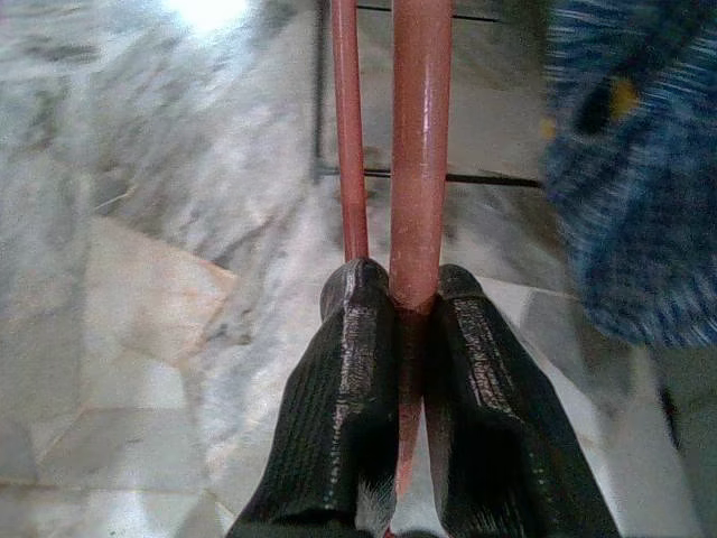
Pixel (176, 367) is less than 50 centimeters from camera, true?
nope
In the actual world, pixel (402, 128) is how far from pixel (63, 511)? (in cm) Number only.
84.7
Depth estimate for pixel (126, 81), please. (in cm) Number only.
111.0
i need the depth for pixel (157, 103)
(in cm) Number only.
108.5
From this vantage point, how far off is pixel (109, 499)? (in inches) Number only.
27.3
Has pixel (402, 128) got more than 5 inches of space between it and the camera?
nope
